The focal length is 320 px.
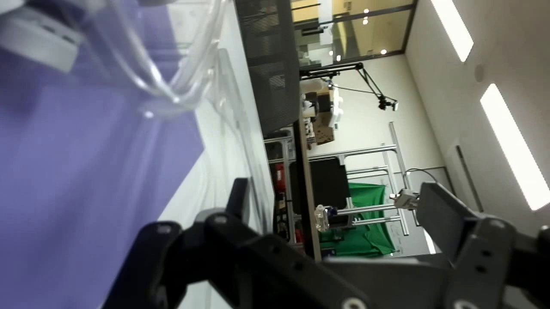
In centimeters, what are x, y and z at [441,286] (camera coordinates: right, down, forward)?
(4.1, 3.3, 7.9)

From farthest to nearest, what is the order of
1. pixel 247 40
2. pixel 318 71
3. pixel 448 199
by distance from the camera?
pixel 318 71 → pixel 247 40 → pixel 448 199

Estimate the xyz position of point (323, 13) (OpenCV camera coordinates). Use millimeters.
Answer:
(820, -2493, 5509)

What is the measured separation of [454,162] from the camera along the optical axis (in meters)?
4.605

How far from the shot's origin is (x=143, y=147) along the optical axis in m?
0.186

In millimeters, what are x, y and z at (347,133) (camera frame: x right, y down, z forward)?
(1164, -368, 5201)

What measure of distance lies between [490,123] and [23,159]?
14.350 ft

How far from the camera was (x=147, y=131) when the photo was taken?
0.632ft

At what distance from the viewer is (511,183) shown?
3.372 meters

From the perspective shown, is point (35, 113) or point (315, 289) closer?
point (315, 289)

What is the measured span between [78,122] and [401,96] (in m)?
5.971

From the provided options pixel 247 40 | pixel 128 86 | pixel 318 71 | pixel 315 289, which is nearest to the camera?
pixel 315 289

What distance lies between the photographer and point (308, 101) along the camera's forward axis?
2.260 meters

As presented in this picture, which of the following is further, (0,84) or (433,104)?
(433,104)

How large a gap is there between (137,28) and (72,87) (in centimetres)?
8.2

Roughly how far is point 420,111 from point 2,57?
5885 mm

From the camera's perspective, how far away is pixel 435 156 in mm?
4977

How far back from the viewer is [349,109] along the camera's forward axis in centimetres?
539.0

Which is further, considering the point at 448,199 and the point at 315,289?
the point at 448,199

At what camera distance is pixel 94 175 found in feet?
0.463

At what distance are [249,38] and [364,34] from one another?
573.7cm

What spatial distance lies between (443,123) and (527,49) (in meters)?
1.965

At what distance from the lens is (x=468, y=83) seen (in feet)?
13.181
